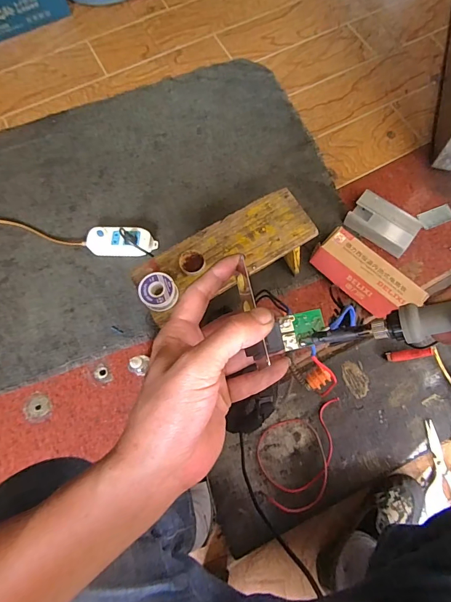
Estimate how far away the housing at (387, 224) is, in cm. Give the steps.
Edges: (355, 203), (414, 239)
Real span ≈ 15.4 cm
Apparent span = √((414 - 355)² + (239 - 203)²) = 69 px
Focal length ≈ 360 px
Distance = focal length · real span / apparent span = 360 · 15.4 / 69 = 80.3 cm
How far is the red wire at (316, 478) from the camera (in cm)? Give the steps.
Edges: (322, 402), (310, 509)
Real span ≈ 21.8 cm
Apparent span = √((322 - 310)² + (509 - 402)²) = 108 px
Distance = focal length · real span / apparent span = 360 · 21.8 / 108 = 72.7 cm
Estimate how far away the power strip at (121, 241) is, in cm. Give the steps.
Edges: (84, 241), (158, 243)
Real span ≈ 16.1 cm
Apparent span = √((158 - 84)² + (243 - 241)²) = 74 px
Distance = focal length · real span / apparent span = 360 · 16.1 / 74 = 78.3 cm
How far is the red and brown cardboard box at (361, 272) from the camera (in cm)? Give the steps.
Edges: (331, 233), (420, 305)
Real span ≈ 24.2 cm
Apparent span = √((420 - 331)² + (305 - 233)²) = 114 px
Distance = focal length · real span / apparent span = 360 · 24.2 / 114 = 76.4 cm
